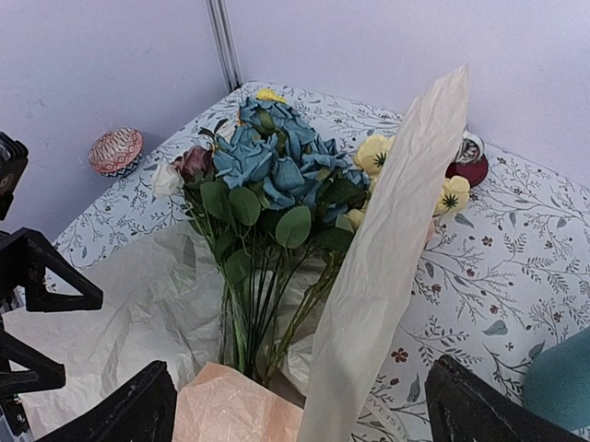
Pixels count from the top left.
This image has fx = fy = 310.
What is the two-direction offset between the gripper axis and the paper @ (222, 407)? Left: 6.5 centimetres, down: 16.0 centimetres.
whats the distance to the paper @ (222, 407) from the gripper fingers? 19.0 centimetres.
